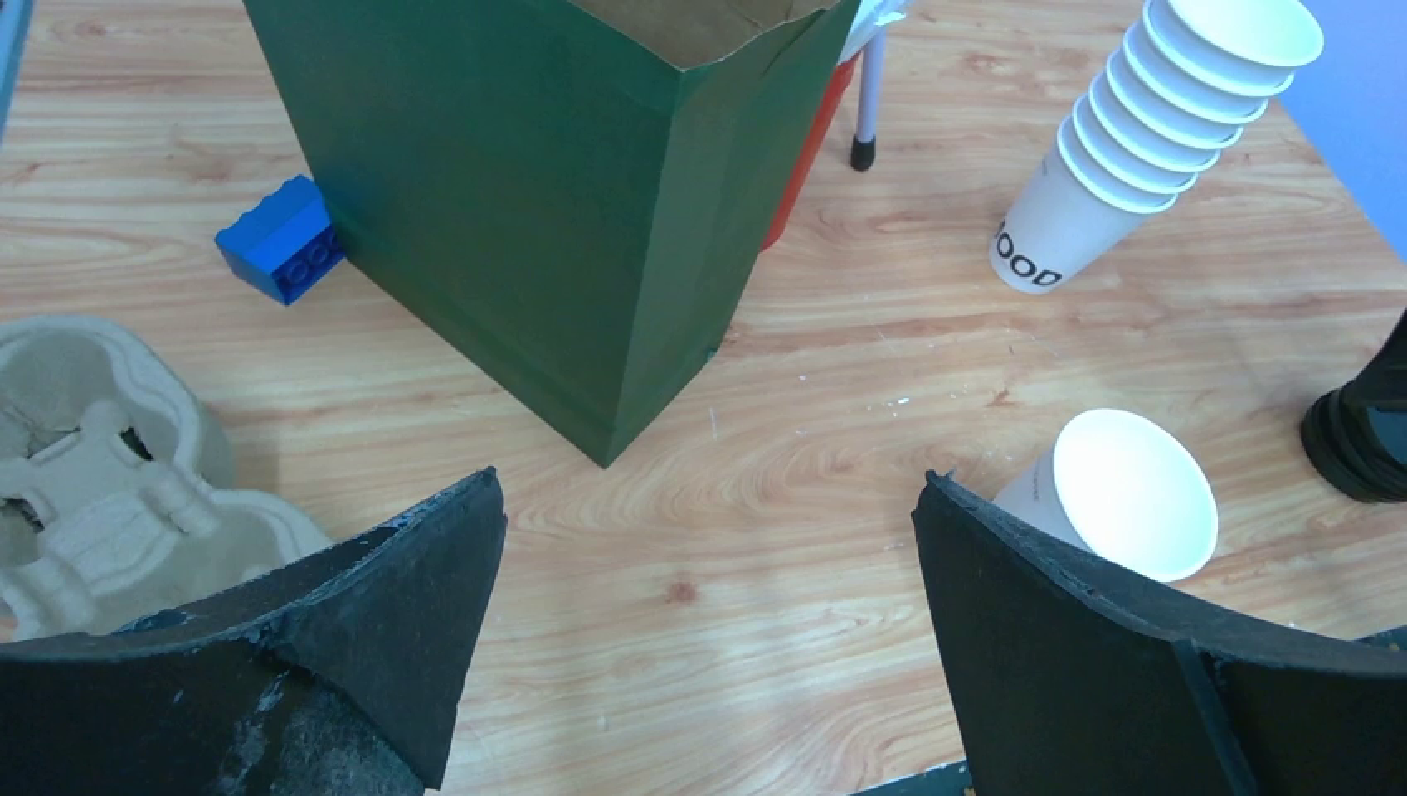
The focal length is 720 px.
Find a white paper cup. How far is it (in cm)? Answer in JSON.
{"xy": [1110, 493], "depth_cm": 34.3}
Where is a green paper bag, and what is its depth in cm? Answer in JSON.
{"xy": [550, 141], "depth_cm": 22.5}
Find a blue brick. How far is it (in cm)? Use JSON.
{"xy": [281, 247], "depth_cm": 39.5}
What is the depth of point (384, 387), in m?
0.404
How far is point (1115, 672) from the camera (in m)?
0.077
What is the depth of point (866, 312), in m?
0.506
